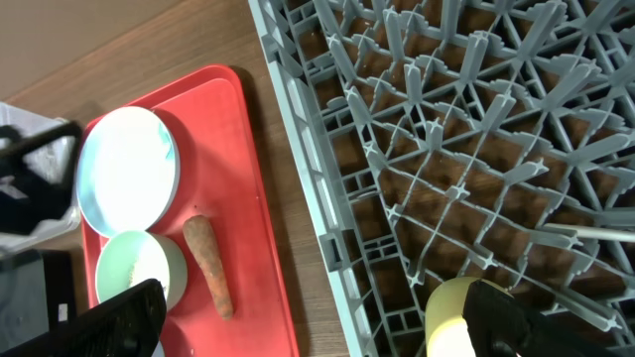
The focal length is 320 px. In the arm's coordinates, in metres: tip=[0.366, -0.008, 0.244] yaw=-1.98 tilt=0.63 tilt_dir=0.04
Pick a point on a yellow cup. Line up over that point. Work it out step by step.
Yellow cup: pixel (450, 317)
Spot straight below the gripper: (389, 243)
Gap right in the picture ≈ 0.047 m
Gap up in the picture ≈ -0.038 m
Picture right, in the arm's axes = (cos(yaw), sin(yaw)) = (cos(-1.98), sin(-1.98)) = (-0.398, -0.917)
Picture up, in the arm's axes = (-sin(yaw), cos(yaw)) = (0.917, -0.398)
Move = gap right · picture right + gap up · picture up = 0.047 · (-0.398, -0.917) + (-0.038) · (0.917, -0.398) = (-0.054, -0.028) m
New position = tip + move = (0.366, -0.008) + (-0.054, -0.028) = (0.312, -0.036) m
Distance to move = √((-0.054)² + (-0.028)²) = 0.061 m
Lined up to begin with (within 0.02 m)? 0.061 ≥ 0.02, so no
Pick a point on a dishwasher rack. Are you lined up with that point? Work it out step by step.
Dishwasher rack: pixel (446, 149)
Spot straight below the gripper: (389, 243)
Gap right in the picture ≈ 0.059 m
Gap up in the picture ≈ 0.094 m
Picture right, in the arm's axes = (cos(yaw), sin(yaw)) = (cos(-1.98), sin(-1.98)) = (-0.398, -0.917)
Picture up, in the arm's axes = (-sin(yaw), cos(yaw)) = (0.917, -0.398)
Move = gap right · picture right + gap up · picture up = 0.059 · (-0.398, -0.917) + 0.094 · (0.917, -0.398) = (0.063, -0.092) m
New position = tip + move = (0.366, -0.008) + (0.063, -0.092) = (0.429, -0.100) m
Distance to move = √(0.063² + (-0.092)²) = 0.112 m
Lined up (within 0.02 m)? 0.112 ≥ 0.02, so no
